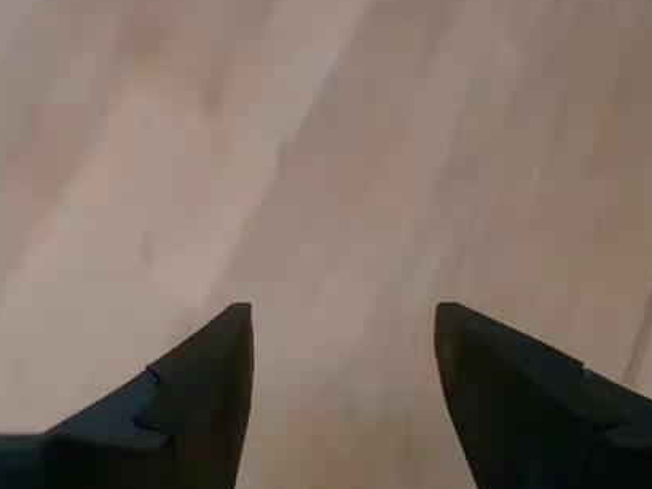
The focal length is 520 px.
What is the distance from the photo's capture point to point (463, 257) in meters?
0.250

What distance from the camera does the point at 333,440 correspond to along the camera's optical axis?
22.6cm

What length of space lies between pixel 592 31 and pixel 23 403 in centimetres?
34.3

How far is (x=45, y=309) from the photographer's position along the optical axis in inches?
9.23

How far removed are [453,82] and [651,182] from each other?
0.109 metres

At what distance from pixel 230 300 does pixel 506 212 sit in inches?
5.49

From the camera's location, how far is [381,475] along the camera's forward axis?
22.3 centimetres

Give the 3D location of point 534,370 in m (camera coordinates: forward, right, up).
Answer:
(0.075, 0.029, -0.018)

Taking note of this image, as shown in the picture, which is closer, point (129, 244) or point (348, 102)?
point (129, 244)

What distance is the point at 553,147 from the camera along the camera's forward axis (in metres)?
0.268

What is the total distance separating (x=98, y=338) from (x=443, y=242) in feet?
0.554

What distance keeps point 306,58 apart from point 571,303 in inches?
7.08

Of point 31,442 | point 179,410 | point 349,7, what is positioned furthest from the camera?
point 349,7

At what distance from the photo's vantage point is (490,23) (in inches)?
11.24

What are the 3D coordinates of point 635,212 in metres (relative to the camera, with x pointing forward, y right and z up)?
(0.260, 0.150, 0.016)

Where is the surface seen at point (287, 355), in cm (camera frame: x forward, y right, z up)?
(23.4, -1.8, -5.1)

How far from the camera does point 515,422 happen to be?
7.4cm

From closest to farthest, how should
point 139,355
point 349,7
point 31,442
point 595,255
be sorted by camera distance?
point 31,442 → point 139,355 → point 595,255 → point 349,7

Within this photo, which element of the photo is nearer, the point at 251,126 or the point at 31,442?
the point at 31,442

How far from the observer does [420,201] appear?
257 mm

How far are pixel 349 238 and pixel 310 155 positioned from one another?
4.7 cm

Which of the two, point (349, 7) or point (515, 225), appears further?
point (349, 7)

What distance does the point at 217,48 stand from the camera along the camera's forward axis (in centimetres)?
27.5
